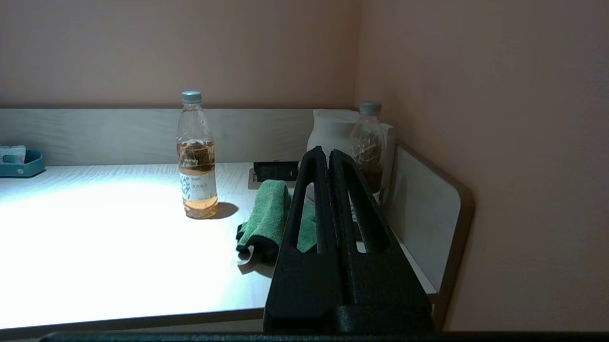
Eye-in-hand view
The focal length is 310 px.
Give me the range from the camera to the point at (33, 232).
Around 20.6 in
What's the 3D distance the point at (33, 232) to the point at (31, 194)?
Around 7.1 in
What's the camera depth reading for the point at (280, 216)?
Around 17.6 in
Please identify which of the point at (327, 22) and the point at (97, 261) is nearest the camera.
The point at (97, 261)
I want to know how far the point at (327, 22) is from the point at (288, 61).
Around 5.3 in
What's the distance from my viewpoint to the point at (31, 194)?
Around 25.5 in
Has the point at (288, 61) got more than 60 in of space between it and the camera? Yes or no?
No
